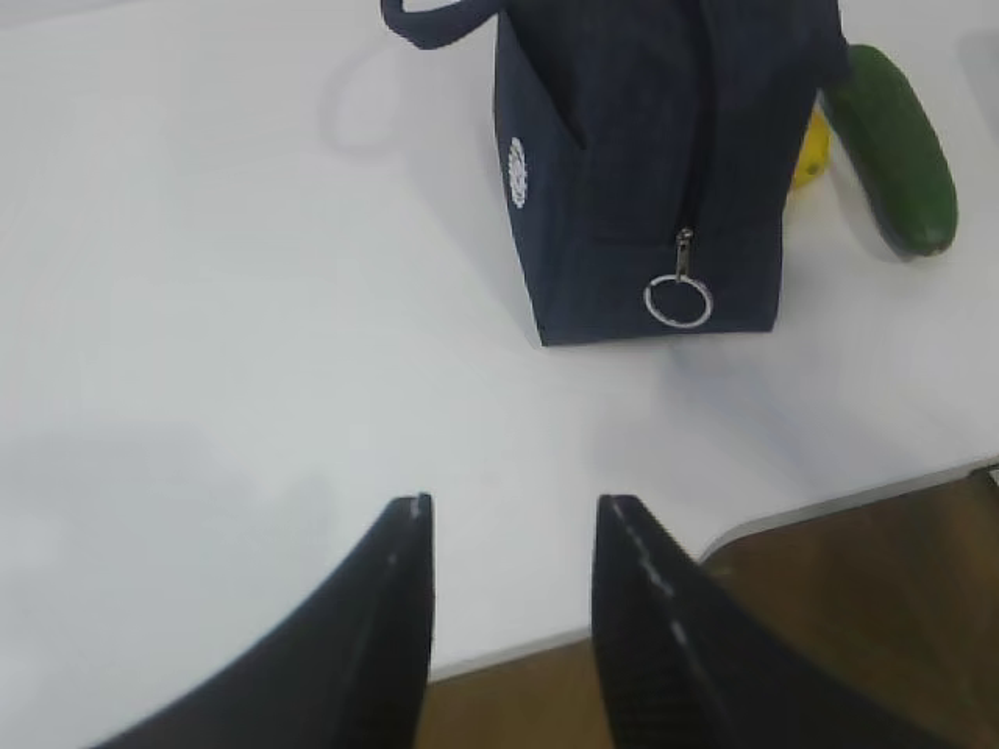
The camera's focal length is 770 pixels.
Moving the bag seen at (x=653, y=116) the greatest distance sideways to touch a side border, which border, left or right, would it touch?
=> left
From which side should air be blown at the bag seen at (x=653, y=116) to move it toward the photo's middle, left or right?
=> right
